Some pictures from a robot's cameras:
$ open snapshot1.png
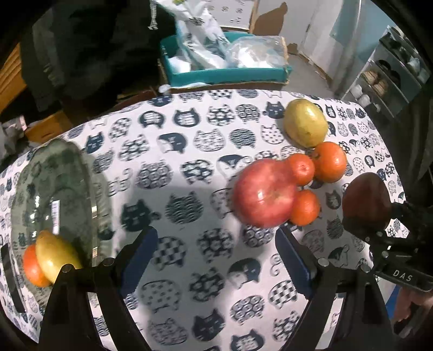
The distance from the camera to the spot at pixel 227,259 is 167 millimeters.
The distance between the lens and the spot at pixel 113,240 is 153 millimeters.
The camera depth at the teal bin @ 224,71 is 328 millimeters.
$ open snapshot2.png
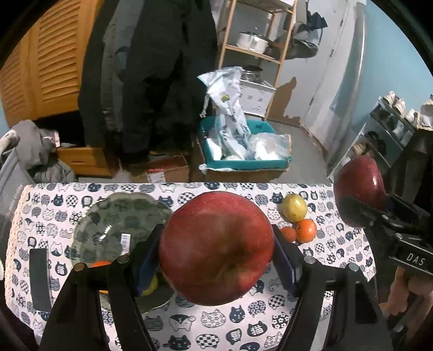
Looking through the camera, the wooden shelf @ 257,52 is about 576 millimeters away.
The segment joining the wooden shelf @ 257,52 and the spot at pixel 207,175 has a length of 625 millimeters.
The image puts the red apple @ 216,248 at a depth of 71 millimeters.
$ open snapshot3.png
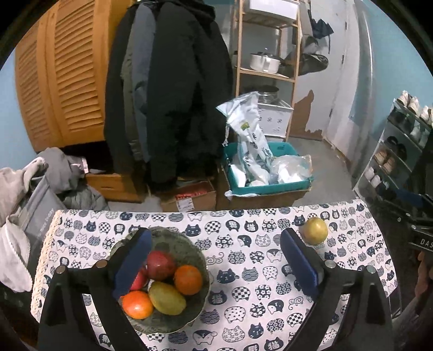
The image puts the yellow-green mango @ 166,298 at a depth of 238 millimeters.
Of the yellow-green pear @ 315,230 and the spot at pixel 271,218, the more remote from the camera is the spot at pixel 271,218.
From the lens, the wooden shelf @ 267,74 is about 618 millimeters away.
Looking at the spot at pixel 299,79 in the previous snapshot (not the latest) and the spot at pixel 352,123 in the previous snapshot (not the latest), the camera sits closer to the spot at pixel 352,123 in the previous snapshot (not the latest).
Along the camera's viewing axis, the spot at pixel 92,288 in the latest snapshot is 48 millimeters out.
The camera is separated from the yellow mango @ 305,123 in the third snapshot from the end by 198 millimeters.
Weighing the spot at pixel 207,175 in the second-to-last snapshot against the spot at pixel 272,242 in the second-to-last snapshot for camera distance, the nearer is the spot at pixel 272,242 in the second-to-last snapshot.
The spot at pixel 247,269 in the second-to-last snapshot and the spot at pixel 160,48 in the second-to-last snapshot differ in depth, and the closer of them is the spot at pixel 247,269 in the second-to-last snapshot.
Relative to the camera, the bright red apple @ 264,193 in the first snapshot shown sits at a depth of 145 millimeters.
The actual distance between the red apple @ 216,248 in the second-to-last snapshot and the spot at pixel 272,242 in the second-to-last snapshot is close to 37 millimeters.
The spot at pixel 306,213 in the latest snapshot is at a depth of 440 millimeters.
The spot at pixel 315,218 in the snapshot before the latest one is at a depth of 443 millimeters.
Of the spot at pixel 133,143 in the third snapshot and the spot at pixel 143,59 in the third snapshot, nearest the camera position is the spot at pixel 143,59 in the third snapshot.
